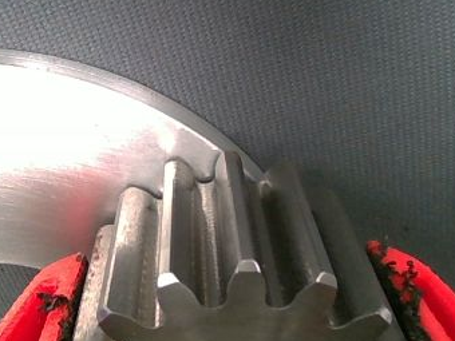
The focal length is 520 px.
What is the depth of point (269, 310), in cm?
6.6
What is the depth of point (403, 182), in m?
0.099
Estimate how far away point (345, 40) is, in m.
0.085
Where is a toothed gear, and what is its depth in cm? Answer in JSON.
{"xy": [237, 330], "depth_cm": 6.8}
